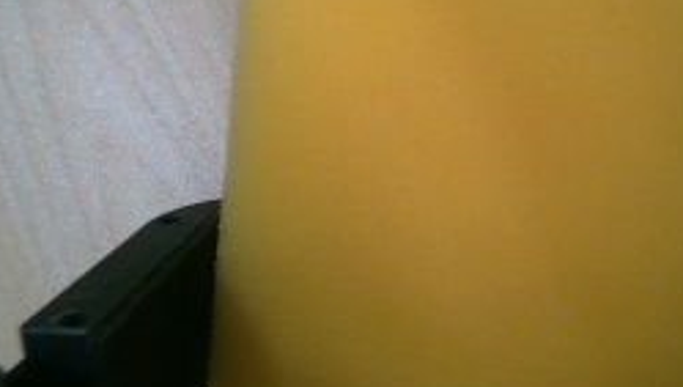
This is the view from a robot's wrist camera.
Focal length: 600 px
Prompt: Between the spot at pixel (67, 248) and the bench at pixel (9, 61), what's the distance? (in cm) No need to be exact. Digits only.
Response: 4

Prompt: In this picture, how far from the camera is the bench at pixel (9, 61)? (in cm) No need to be exact. Digits only.
Response: 12

Prompt: how far is it the spot at pixel (407, 26) to the spot at pixel (34, 251)
(in cm) No need to be exact. Digits only.
Response: 9

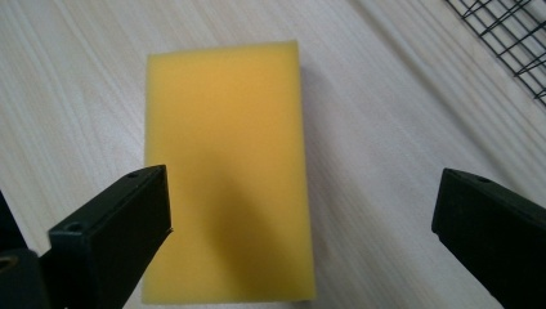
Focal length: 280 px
Prompt: Between the yellow sponge at pixel (227, 174) and the spot at pixel (116, 34), what's the distance? (in cm) No need to be exact. Digits only.
Response: 12

Prompt: In this picture, how far from the camera is the spot at pixel (93, 21)? (in cm) No need to be exact. Digits only.
Response: 17

Prompt: how far is it the spot at pixel (430, 215) to the spot at pixel (327, 287)
(in cm) No need to be exact. Digits only.
Response: 6

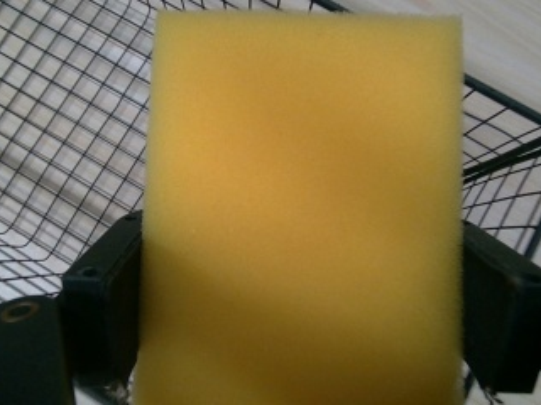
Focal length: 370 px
Prompt: Between the yellow sponge at pixel (305, 210) and the spot at pixel (22, 100), what's the distance? (in cm) No need to be exact. Digits only.
Response: 19

Prompt: In this picture, how far from the camera is the yellow sponge at pixel (305, 210)? (in cm) No need to be exact. Digits only.
Response: 7

Prompt: how far is it the spot at pixel (95, 98) to the spot at pixel (484, 36)
(in cm) No need to be exact. Digits only.
Response: 21

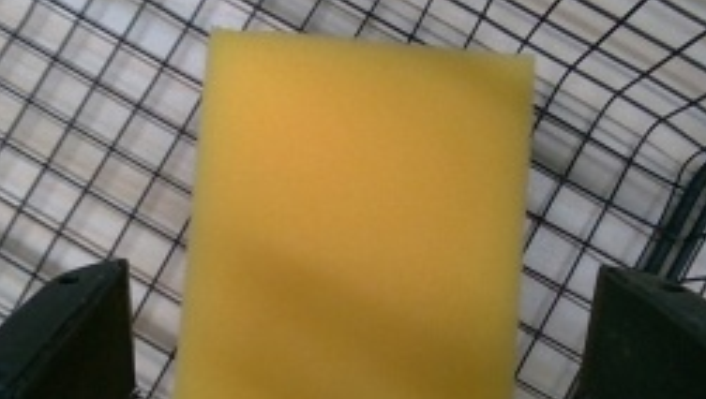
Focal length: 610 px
Prompt: Between the spot at pixel (623, 206) and the spot at pixel (530, 389), what's the distance? (in cm) No need to be exact. Digits only.
Response: 5

Prompt: In this picture, how far from the camera is the spot at pixel (105, 80)? (in cm) No need to be exact. Digits only.
Response: 16

Prompt: how far is it the spot at pixel (111, 7) to the spot at pixel (580, 150)
(in cm) No need to be exact. Digits only.
Response: 13

